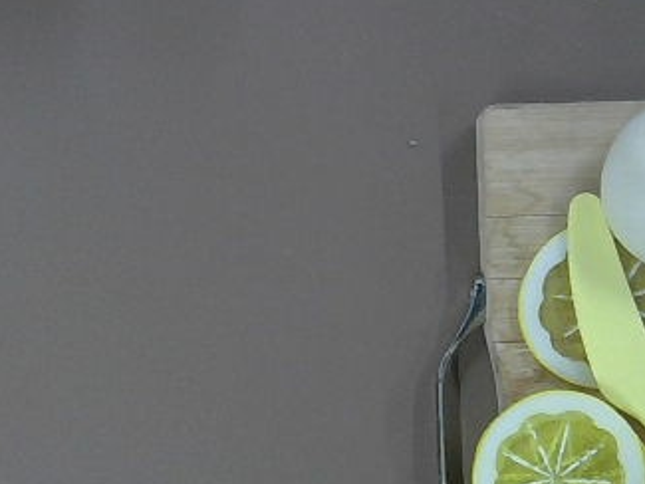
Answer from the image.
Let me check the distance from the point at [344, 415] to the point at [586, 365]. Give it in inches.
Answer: 3.5
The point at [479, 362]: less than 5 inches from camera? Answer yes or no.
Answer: No.
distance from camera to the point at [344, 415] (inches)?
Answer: 13.2
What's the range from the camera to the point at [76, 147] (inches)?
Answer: 13.7
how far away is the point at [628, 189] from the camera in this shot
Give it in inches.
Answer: 12.0
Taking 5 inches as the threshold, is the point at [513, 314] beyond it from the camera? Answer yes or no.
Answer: Yes.
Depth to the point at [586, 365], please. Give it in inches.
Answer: 12.7
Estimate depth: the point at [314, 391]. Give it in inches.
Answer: 13.2
